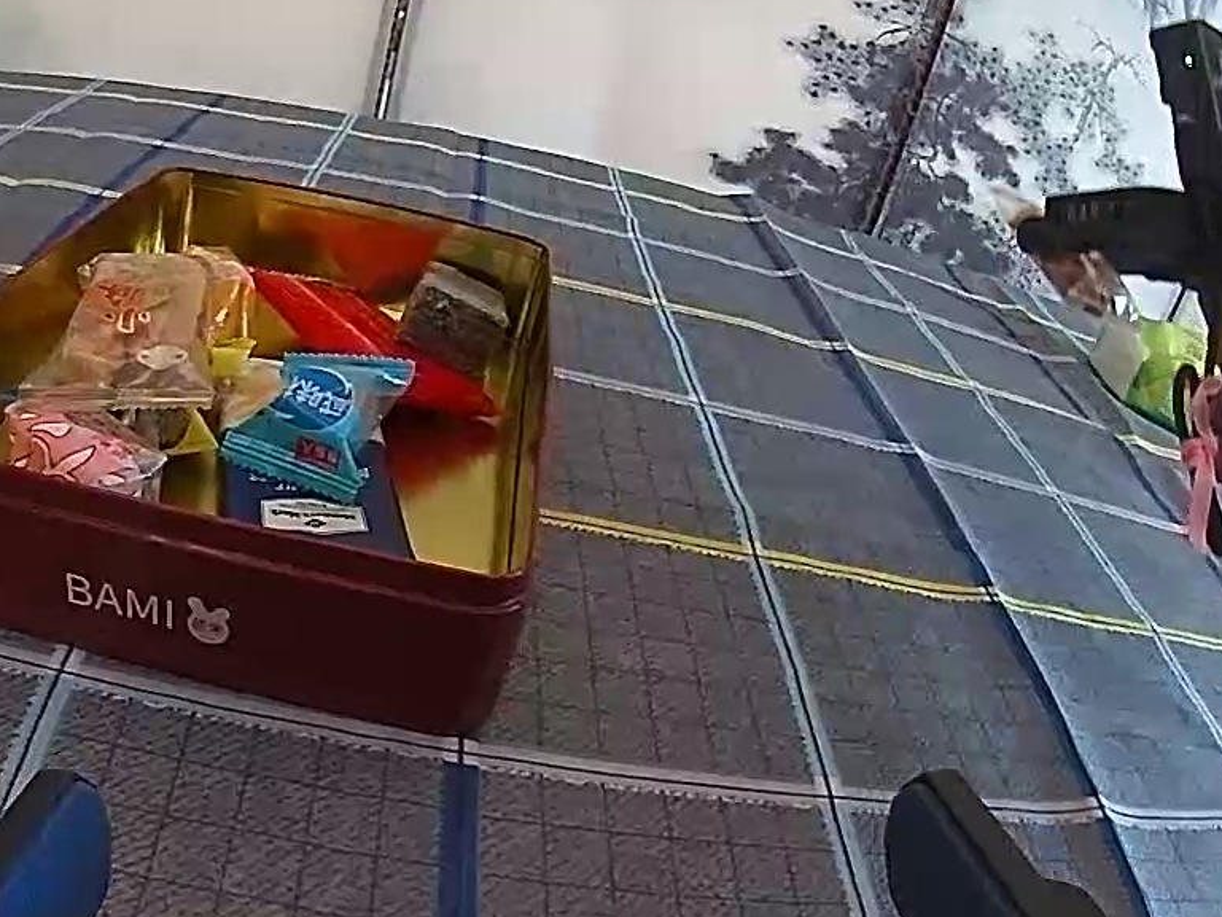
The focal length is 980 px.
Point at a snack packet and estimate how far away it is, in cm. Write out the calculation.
Pixel: (307, 437)
Edge pixels: (285, 481), (339, 355)
Apparent size = √((339 - 285)² + (481 - 355)²) = 137 px
Actual size ≈ 4.3 cm
Distance from the camera = focal length · actual size / apparent size = 980 · 4.3 / 137 = 30.8 cm
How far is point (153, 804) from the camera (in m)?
0.206
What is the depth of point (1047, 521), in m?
0.428
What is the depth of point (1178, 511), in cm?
48.9
